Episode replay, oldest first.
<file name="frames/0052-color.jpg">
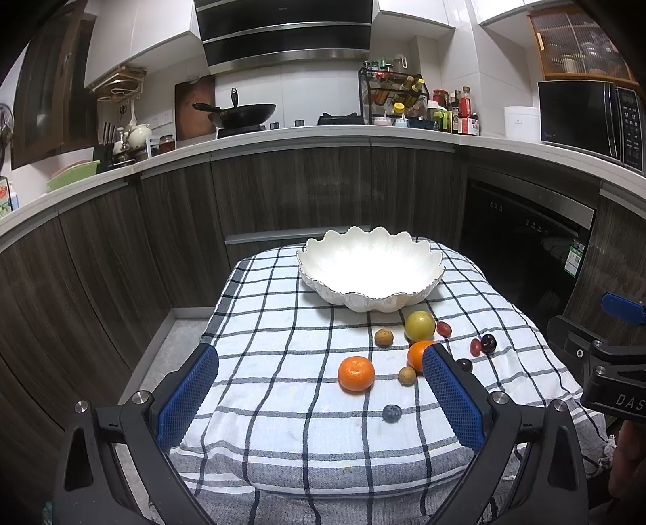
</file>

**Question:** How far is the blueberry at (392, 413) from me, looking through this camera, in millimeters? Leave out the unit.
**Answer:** 233

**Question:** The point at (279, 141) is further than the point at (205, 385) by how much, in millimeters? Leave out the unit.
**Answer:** 682

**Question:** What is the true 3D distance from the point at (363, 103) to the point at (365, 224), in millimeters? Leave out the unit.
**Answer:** 753

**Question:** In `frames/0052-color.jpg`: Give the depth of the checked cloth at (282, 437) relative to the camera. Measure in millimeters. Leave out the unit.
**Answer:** 228

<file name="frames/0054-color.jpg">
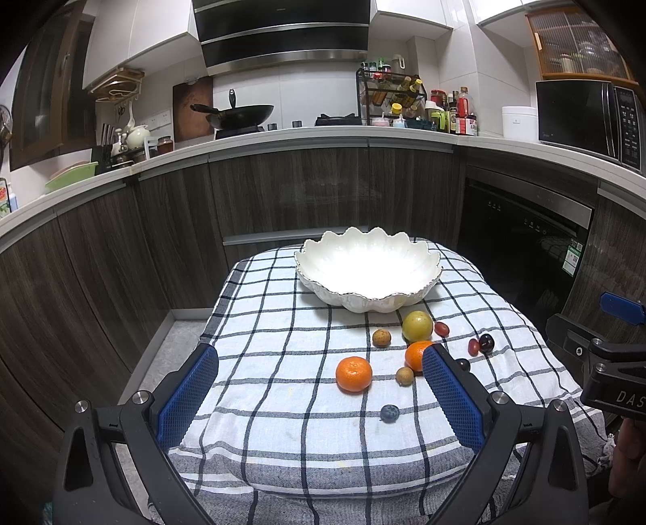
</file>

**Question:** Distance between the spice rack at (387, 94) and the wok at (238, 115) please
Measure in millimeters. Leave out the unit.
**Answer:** 759

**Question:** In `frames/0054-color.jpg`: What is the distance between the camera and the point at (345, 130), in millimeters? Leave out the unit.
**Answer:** 743

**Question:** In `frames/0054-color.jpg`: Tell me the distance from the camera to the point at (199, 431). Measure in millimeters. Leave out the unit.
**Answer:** 224

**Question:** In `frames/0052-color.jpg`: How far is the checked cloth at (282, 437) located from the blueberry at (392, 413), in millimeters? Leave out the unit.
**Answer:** 122

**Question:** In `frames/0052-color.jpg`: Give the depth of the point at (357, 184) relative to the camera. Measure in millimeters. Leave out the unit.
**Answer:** 865

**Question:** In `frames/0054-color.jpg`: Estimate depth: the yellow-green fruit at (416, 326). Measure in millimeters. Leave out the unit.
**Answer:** 330

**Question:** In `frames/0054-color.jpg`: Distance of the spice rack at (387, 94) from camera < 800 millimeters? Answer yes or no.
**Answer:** no

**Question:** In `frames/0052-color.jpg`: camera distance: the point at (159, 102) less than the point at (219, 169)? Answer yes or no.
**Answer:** no

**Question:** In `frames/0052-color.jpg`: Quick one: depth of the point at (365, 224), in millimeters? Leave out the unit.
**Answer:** 944

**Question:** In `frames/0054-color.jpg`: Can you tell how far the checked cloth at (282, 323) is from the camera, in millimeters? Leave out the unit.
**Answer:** 405

